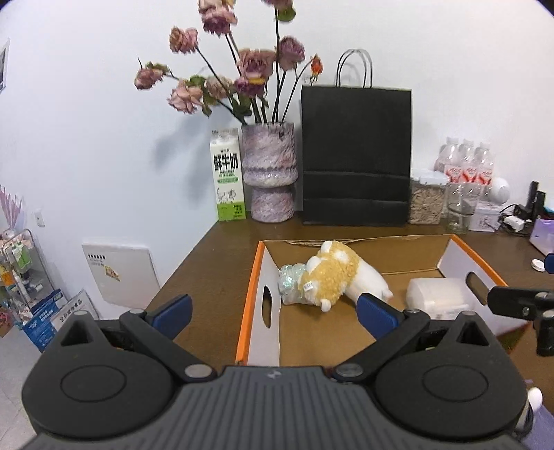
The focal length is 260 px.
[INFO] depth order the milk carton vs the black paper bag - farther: The milk carton.
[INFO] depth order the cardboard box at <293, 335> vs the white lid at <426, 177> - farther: The white lid.
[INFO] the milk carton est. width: 7.2 cm.
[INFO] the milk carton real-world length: 23.6 cm.
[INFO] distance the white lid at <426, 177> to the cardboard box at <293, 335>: 48.3 cm.
